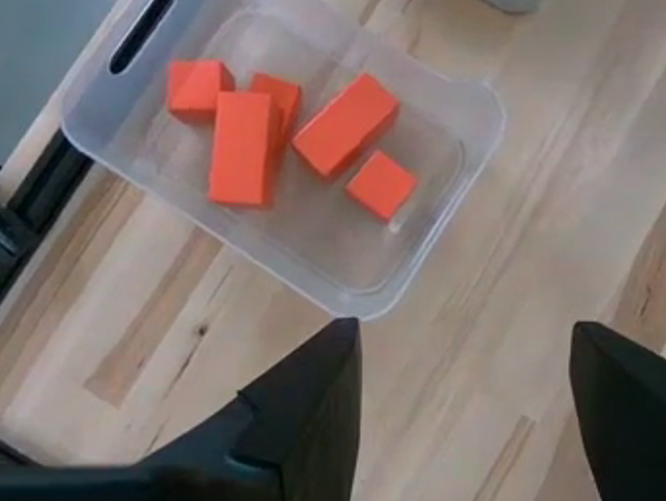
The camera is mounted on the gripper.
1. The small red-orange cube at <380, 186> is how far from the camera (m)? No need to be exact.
It's 0.36 m away.
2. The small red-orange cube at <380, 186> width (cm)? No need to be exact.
I'd say 3 cm.
